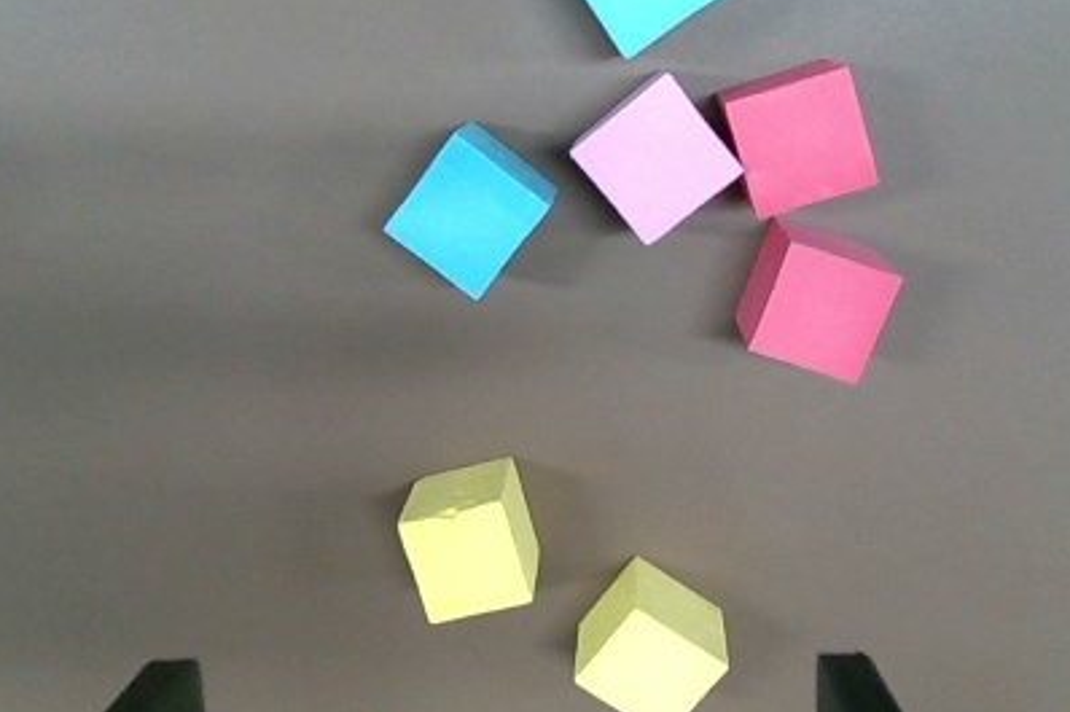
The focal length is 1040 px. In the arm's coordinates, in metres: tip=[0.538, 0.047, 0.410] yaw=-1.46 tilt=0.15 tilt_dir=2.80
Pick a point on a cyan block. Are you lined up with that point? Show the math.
Cyan block: at (477, 202)
Spot straight below the gripper: (603, 215)
Gap right in the picture: about -0.060 m
Gap up in the picture: about 0.017 m
Picture right, in the arm's axes = (cos(yaw), sin(yaw)) = (cos(-1.46), sin(-1.46)) = (0.111, -0.994)
Picture up, in the arm's axes = (-sin(yaw), cos(yaw)) = (0.994, 0.111)
Move = gap right * picture right + gap up * picture up = -0.060 * (0.111, -0.994) + 0.017 * (0.994, 0.111) = (0.010, 0.062) m
Goal = tip + move = (0.538, 0.047) + (0.010, 0.062) = (0.548, 0.109) m
Length of the move = sqrt(0.010^2 + 0.062^2) = 0.063 m
Lined up (within 0.02 m)? 0.063 >= 0.02, so no
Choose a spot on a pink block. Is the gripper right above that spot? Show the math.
Pink block: at (657, 157)
Spot straight below the gripper: (603, 215)
Gap right in the picture: about 0.027 m
Gap up in the picture: about 0.038 m
Picture right, in the arm's axes = (cos(yaw), sin(yaw)) = (cos(-1.46), sin(-1.46)) = (0.111, -0.994)
Picture up, in the arm's axes = (-sin(yaw), cos(yaw)) = (0.994, 0.111)
Move = gap right * picture right + gap up * picture up = 0.027 * (0.111, -0.994) + 0.038 * (0.994, 0.111) = (0.041, -0.023) m
Goal = tip + move = (0.538, 0.047) + (0.041, -0.023) = (0.579, 0.024) m
Length of the move = sqrt(0.041^2 + (-0.023)^2) = 0.047 m
Lined up (within 0.02 m)? 0.047 >= 0.02, so no
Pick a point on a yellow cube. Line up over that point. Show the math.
Yellow cube: at (649, 646)
Spot straight below the gripper: (603, 215)
Gap right in the picture: about 0.025 m
Gap up in the picture: about -0.228 m
Picture right, in the arm's axes = (cos(yaw), sin(yaw)) = (cos(-1.46), sin(-1.46)) = (0.111, -0.994)
Picture up, in the arm's axes = (-sin(yaw), cos(yaw)) = (0.994, 0.111)
Move = gap right * picture right + gap up * picture up = 0.025 * (0.111, -0.994) + (-0.228) * (0.994, 0.111) = (-0.224, -0.050) m
Goal = tip + move = (0.538, 0.047) + (-0.224, -0.050) = (0.314, -0.003) m
Length of the move = sqrt((-0.224)^2 + (-0.050)^2) = 0.230 m
Lined up before moving (within 0.02 m)? 0.230 >= 0.02, so no
